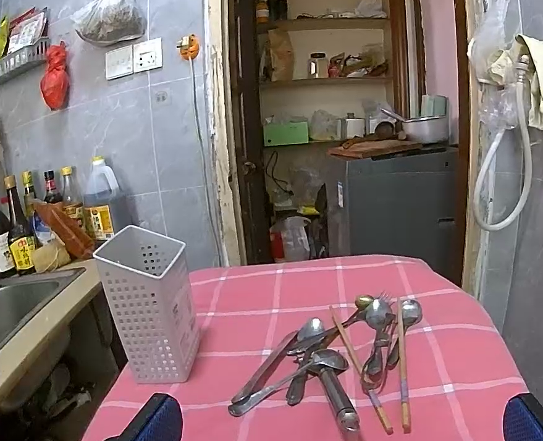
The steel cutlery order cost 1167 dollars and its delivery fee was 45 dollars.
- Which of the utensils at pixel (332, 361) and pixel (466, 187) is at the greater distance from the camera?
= pixel (466, 187)
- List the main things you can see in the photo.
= A pink-covered table with spoons and chopsticks, a perforated holder, bottles by a sink, a doorway, shelves and a white hose are in view.
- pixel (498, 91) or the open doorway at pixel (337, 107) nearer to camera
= pixel (498, 91)
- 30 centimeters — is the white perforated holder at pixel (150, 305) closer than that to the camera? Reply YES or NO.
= NO
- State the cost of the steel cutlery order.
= 1167 dollars
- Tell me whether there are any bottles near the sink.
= Yes, there are several.
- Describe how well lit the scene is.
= Brightly and fairly evenly lit.
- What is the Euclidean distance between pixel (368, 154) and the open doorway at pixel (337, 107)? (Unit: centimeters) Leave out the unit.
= 101.8
